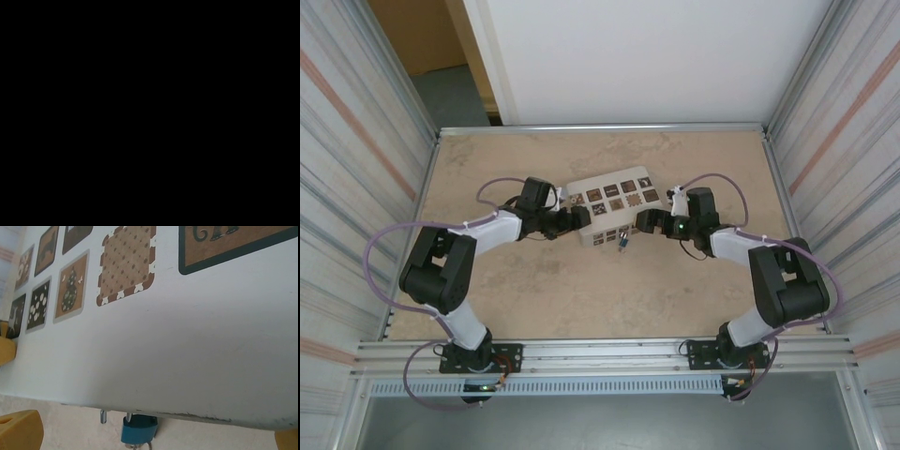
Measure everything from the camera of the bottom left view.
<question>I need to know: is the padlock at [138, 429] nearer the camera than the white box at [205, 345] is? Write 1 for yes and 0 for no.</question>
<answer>0</answer>
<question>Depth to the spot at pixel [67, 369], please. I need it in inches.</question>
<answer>5.0 inches or so.</answer>
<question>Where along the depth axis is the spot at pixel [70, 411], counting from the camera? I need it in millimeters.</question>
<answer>274 millimeters or so.</answer>
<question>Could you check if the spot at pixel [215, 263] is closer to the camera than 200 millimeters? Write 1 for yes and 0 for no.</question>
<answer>1</answer>
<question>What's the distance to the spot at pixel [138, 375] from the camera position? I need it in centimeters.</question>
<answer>Estimated at 9.0 centimeters.</answer>
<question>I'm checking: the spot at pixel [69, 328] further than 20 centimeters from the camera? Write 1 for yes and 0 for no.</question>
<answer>0</answer>
